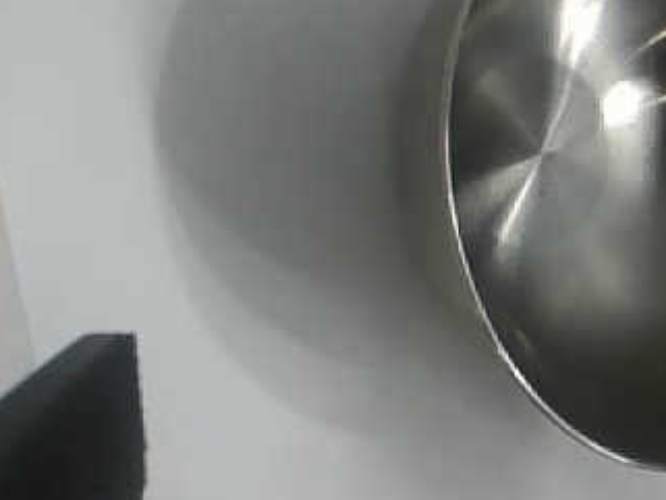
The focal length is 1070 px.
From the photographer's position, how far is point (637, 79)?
435mm

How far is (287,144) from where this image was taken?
40.1 cm

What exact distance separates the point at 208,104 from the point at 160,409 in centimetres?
10.8

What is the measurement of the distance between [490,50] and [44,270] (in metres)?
0.18

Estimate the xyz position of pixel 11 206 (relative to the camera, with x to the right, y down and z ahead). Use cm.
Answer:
(-10.3, -1.5, 35.9)

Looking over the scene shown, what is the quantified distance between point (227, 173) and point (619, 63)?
16.9 centimetres

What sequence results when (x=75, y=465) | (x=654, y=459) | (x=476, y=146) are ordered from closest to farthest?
(x=75, y=465), (x=654, y=459), (x=476, y=146)

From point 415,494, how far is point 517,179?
133 millimetres

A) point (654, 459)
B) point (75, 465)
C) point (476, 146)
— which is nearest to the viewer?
point (75, 465)

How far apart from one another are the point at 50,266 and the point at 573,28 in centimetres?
21.7

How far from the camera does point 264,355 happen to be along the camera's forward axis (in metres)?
0.40

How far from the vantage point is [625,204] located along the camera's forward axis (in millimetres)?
440

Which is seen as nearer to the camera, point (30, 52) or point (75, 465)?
point (75, 465)

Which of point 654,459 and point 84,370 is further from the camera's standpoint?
point 654,459

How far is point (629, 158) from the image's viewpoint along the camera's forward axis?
1.446 feet

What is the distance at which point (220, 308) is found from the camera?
0.40 m

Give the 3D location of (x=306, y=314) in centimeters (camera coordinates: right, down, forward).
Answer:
(-1.0, 2.4, 41.0)

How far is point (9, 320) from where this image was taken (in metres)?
0.36

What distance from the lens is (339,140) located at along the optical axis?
0.41m

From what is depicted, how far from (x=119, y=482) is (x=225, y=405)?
0.28 m

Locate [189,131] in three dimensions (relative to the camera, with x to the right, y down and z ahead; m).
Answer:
(-0.050, -0.042, 0.384)

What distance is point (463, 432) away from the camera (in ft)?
1.47

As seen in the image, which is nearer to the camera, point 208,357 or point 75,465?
point 75,465
